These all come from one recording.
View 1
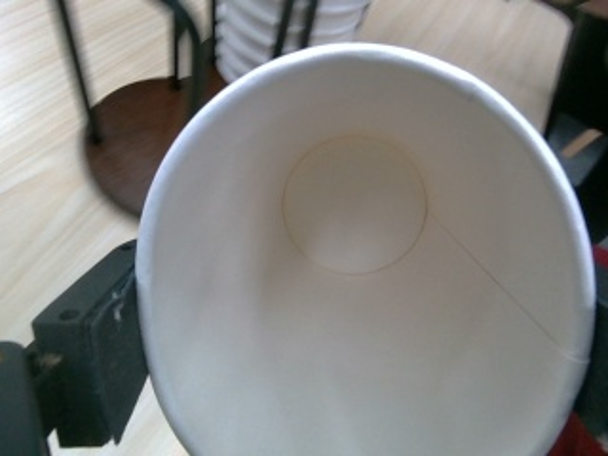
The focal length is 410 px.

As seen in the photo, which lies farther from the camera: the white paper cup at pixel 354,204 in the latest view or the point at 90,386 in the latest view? It's the white paper cup at pixel 354,204 in the latest view.
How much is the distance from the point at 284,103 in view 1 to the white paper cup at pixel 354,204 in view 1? They're about 6.7 cm apart.
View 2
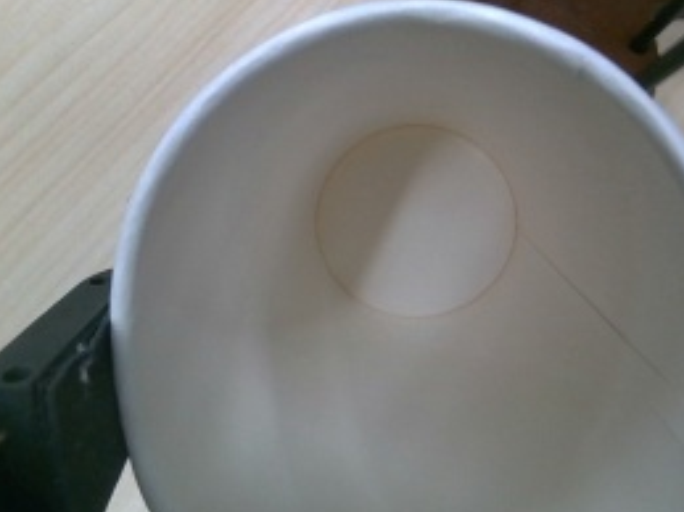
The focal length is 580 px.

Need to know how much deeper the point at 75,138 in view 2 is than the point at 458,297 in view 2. Depth difference is 7.6 cm.
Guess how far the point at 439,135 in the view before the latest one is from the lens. Around 9.0 cm.
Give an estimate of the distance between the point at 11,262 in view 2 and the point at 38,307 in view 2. About 2.1 cm.
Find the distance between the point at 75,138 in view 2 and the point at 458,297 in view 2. About 16.9 cm, straight-line.
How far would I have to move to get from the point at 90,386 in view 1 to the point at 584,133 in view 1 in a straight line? 179.7 cm or so.
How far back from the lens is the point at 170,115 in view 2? Maybe 23.4 cm.
